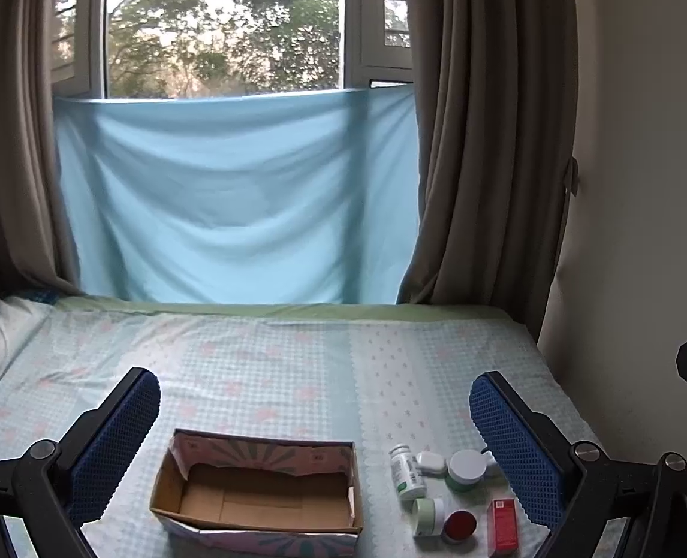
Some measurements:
What distance separates the spot at x=225, y=160 from the camera? -> ~1.092 m
is the camera less than 0.5 m away from the spot at x=274, y=138
(yes/no) -> no
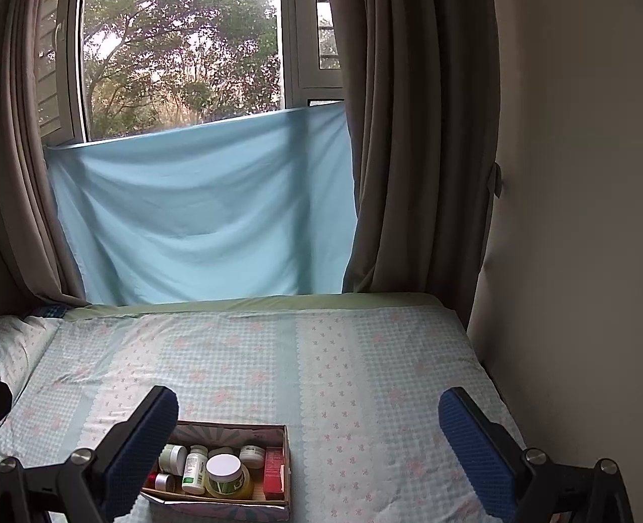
What distance separates the spot at x=112, y=254 from the camera? -> ~1.128 m
is the camera less than 2.3 m away from the spot at x=312, y=203
(yes/no) -> yes
